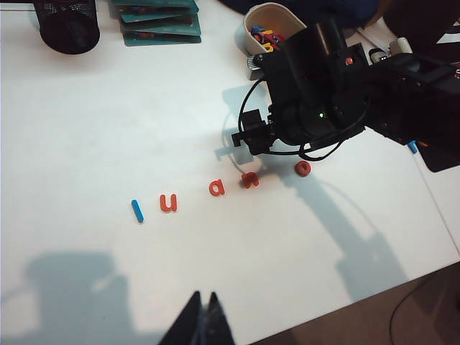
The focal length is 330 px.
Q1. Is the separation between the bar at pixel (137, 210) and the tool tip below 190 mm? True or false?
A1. False

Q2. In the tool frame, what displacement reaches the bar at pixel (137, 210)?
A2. 124 mm to the left / 173 mm down / 289 mm forward

